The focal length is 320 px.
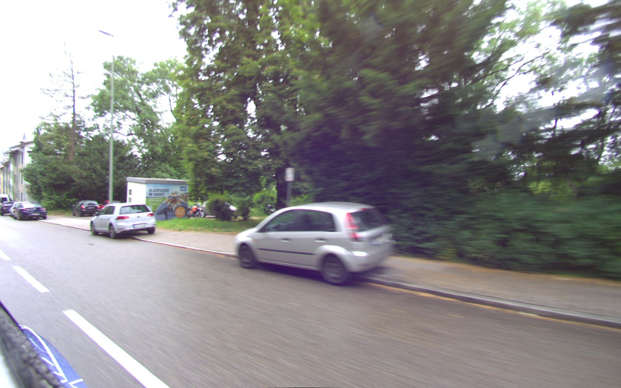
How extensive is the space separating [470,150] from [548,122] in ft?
4.93

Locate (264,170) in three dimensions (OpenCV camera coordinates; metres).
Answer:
(-2.13, -1.10, 16.61)

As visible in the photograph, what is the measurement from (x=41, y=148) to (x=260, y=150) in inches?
1507

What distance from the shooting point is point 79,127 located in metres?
42.4

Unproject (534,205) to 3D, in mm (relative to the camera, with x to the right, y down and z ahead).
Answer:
(4516, 245, 6363)

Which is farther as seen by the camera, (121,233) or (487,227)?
(121,233)

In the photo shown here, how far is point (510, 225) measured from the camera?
21.5ft

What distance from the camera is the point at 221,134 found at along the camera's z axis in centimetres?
1980

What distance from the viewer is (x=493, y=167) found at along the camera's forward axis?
22.9 ft

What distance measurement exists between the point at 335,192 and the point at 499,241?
425cm

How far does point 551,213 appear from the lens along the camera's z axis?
6206 millimetres

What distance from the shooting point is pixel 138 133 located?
37.3 meters

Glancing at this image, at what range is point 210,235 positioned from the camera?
1389 centimetres

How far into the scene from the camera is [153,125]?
39565 millimetres

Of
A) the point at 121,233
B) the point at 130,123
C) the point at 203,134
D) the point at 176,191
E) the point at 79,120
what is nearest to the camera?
the point at 121,233

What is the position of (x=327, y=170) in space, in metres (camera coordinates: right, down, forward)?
(0.64, -0.63, 9.38)

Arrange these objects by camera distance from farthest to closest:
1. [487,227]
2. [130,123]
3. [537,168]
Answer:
[130,123] → [537,168] → [487,227]

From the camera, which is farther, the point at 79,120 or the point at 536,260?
the point at 79,120

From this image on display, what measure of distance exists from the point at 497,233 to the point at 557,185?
1.65 meters

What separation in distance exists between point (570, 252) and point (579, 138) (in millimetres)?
2160

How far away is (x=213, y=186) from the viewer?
632 inches

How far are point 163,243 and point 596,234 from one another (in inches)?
498

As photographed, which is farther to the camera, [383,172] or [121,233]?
[121,233]
